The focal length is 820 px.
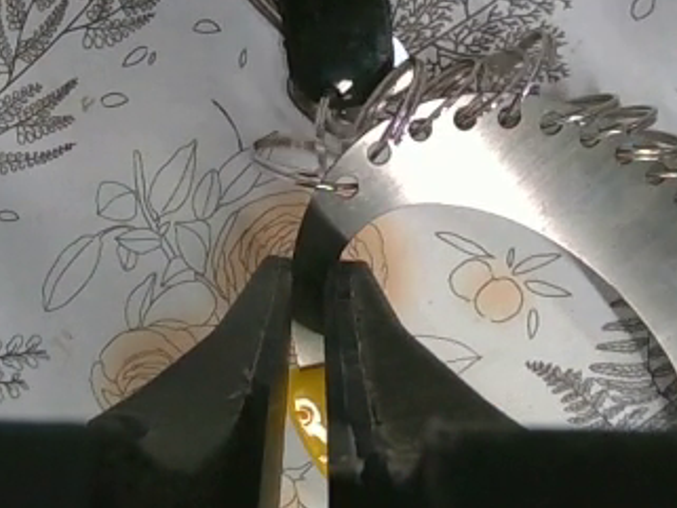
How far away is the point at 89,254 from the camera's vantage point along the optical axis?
17.7 centimetres

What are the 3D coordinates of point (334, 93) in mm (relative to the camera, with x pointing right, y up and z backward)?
(-1, 33, -167)

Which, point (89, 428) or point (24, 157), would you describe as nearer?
point (89, 428)

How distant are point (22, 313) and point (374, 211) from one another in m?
0.085

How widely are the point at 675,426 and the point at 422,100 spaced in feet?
0.338

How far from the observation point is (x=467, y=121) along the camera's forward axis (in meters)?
0.144

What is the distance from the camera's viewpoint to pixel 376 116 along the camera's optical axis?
0.146m

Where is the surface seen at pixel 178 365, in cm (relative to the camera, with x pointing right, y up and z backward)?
(-1.8, -1.3, -9.5)

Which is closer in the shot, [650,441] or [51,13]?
[650,441]

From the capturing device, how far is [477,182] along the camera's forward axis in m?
0.148

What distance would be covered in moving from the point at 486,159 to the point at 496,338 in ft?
0.174

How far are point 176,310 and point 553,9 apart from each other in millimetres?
103

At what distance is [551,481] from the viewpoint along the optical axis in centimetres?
3.3

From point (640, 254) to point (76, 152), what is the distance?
11.6cm

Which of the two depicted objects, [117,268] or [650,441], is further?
[117,268]

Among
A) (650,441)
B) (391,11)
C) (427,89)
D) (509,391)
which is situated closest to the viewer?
(650,441)

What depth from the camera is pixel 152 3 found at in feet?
0.537

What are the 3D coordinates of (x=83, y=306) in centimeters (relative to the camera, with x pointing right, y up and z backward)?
(-5.6, -1.1, -18.0)

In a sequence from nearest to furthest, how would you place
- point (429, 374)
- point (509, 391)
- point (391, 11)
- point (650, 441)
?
point (650, 441) < point (429, 374) < point (391, 11) < point (509, 391)

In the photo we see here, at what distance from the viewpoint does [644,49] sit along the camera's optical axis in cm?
16.9

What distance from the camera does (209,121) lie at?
0.559ft

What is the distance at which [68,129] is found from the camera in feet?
0.558
